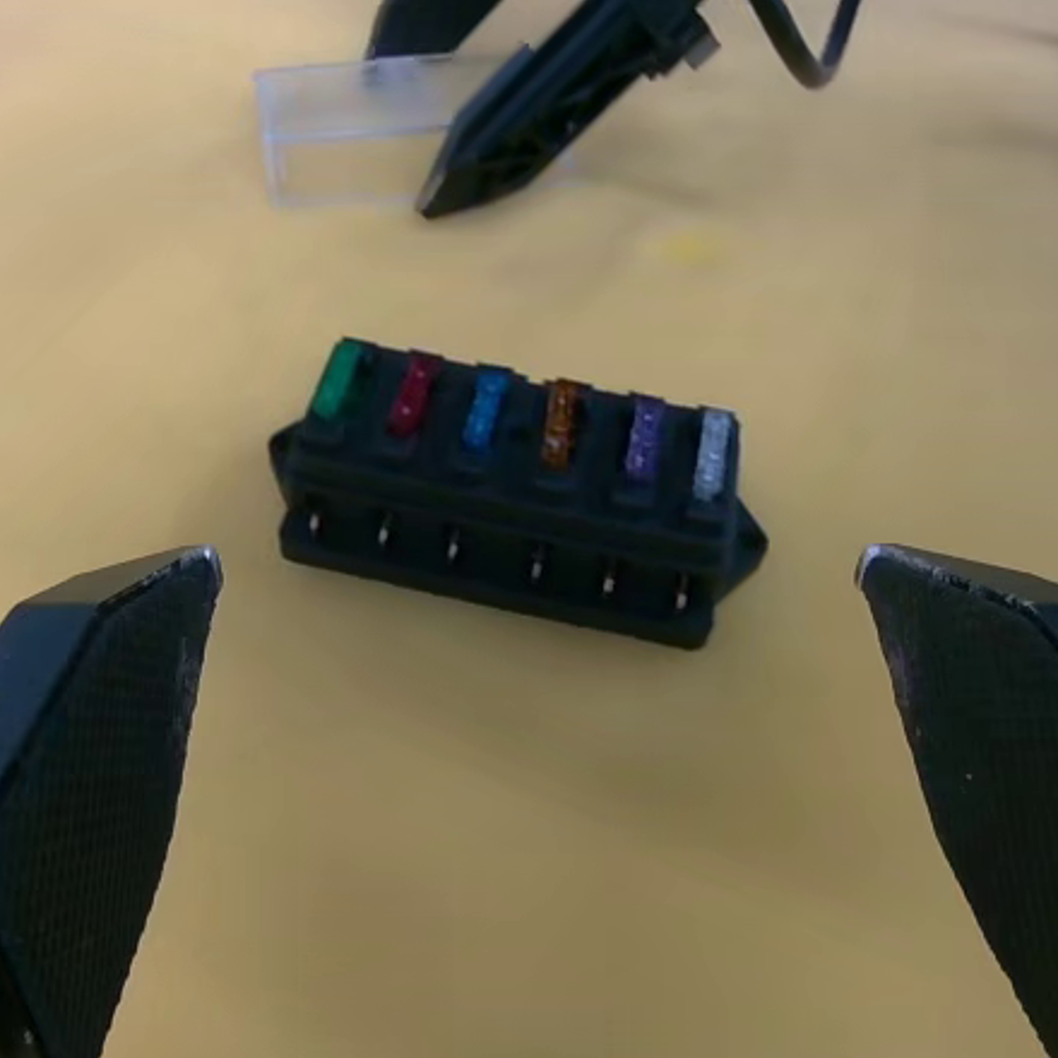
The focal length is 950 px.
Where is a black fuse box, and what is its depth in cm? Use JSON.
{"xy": [573, 503], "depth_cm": 17.8}
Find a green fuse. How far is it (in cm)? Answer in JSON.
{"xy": [342, 366], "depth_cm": 19.6}
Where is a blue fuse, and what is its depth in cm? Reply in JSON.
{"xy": [491, 383], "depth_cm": 19.2}
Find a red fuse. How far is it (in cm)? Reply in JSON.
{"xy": [407, 414], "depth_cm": 18.7}
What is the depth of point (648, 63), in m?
0.252
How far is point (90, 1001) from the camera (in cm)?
6.9
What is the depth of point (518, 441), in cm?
18.6
